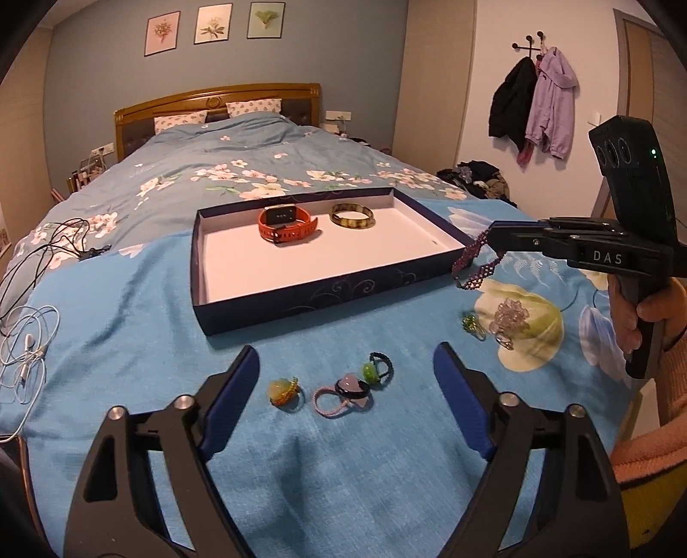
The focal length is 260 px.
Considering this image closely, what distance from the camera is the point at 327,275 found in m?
0.26

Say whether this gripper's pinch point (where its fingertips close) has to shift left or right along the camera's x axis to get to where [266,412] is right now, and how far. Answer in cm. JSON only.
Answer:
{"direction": "left", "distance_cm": 4.9}

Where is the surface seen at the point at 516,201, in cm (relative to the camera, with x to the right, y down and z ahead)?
(115.3, -51.2, 147.8)

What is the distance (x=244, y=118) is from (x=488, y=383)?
6.788ft

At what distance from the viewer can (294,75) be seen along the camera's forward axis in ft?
5.80

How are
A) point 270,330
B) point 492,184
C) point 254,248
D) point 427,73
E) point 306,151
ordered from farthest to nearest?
point 427,73
point 492,184
point 306,151
point 254,248
point 270,330

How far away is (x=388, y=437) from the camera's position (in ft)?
0.45

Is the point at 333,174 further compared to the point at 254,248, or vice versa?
the point at 333,174

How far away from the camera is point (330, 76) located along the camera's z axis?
1.88 meters

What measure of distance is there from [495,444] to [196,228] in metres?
0.32

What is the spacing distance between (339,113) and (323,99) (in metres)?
0.22

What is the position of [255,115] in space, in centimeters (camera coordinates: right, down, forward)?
(-67.1, -118.9, 160.0)

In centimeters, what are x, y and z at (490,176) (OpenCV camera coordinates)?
(97.3, -68.1, 150.6)

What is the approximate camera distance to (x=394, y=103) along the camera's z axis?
2.28 metres

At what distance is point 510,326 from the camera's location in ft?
0.71

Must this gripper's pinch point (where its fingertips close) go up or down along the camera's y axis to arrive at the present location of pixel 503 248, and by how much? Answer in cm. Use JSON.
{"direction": "up", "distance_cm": 5.6}

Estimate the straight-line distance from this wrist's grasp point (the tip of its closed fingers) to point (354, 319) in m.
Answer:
0.09

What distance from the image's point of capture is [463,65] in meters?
1.43

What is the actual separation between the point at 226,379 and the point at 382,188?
1.237 ft

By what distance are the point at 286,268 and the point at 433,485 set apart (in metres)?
0.23

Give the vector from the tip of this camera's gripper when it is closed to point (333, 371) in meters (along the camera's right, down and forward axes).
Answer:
(-0.008, 0.030, 0.043)

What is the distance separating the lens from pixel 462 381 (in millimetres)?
84

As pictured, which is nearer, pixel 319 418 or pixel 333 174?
pixel 319 418

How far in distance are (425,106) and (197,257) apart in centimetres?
247.7

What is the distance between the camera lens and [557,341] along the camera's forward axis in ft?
0.66

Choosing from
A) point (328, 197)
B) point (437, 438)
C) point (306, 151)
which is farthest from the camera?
point (306, 151)

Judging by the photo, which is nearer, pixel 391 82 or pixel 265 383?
pixel 265 383
